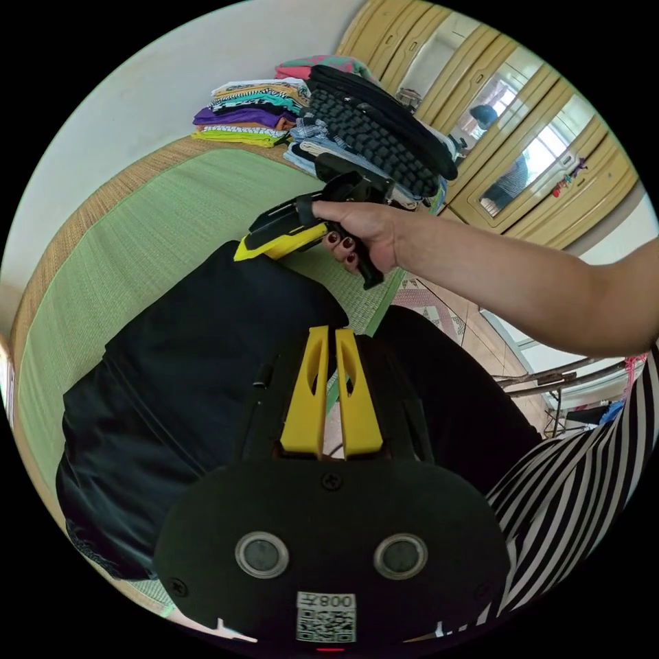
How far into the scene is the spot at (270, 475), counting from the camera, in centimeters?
4.8

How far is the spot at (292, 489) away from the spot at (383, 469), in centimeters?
2.8

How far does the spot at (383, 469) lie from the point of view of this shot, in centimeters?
4.9

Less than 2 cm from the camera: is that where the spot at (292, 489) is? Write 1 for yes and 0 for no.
0

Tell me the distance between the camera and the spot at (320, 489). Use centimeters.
4.5

